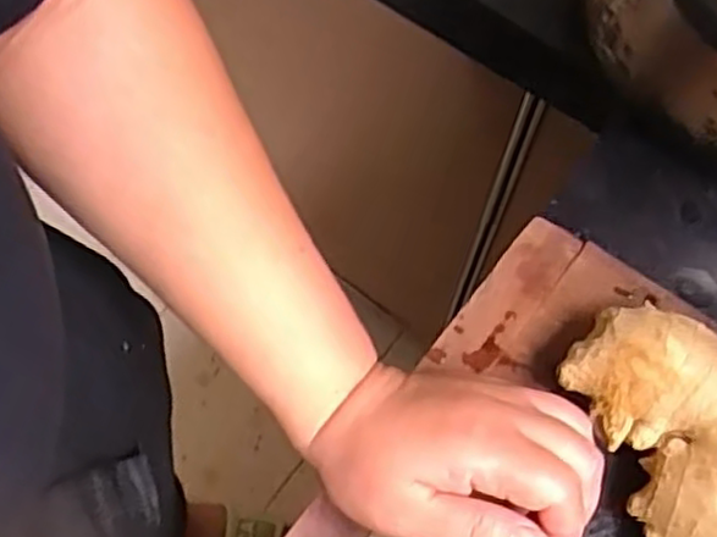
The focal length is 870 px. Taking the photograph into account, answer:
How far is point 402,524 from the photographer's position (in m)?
0.319

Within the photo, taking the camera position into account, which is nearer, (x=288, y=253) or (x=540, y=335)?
(x=288, y=253)

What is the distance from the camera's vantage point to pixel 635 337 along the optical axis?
0.366 m

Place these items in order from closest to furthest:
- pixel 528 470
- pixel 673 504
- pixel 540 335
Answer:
pixel 528 470, pixel 673 504, pixel 540 335

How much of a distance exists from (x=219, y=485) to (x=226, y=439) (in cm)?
6.5

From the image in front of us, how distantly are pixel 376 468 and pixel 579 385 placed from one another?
0.103 m

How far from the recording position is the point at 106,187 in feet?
1.057

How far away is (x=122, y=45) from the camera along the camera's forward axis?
301 mm

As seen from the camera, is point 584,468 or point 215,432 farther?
point 215,432

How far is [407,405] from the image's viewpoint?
0.333 metres

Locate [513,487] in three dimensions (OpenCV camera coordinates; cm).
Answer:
(5.7, 8.0, 31.4)

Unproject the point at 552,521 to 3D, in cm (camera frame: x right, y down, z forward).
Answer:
(7.1, 9.3, 31.4)

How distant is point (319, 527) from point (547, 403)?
11.2 cm

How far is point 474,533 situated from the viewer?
31.3 centimetres

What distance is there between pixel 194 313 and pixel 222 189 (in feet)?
0.168

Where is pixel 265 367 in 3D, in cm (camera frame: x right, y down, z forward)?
(-3.7, 3.9, 34.1)

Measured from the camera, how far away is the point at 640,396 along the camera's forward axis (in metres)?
0.360

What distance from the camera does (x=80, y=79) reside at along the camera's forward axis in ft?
0.994

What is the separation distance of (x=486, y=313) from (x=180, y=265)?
0.153m

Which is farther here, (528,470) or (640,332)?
(640,332)

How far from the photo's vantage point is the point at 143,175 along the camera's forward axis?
31.7 centimetres

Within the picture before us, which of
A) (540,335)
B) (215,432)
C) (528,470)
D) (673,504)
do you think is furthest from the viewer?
(215,432)

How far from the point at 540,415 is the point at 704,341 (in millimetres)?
84
